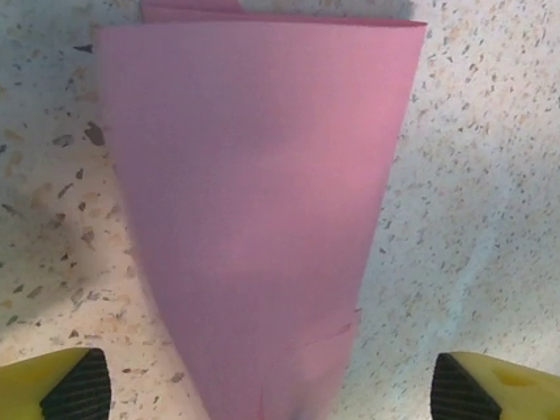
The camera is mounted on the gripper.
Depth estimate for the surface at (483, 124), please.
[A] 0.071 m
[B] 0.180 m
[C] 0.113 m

[B]

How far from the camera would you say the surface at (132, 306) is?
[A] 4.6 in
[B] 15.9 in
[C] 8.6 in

[A]

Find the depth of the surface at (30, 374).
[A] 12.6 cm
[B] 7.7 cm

[B]

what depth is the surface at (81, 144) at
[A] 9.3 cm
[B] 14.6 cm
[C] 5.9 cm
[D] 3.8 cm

[A]

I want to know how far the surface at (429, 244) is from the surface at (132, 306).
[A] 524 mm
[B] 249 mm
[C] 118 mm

[C]

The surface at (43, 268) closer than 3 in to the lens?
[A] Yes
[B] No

[B]

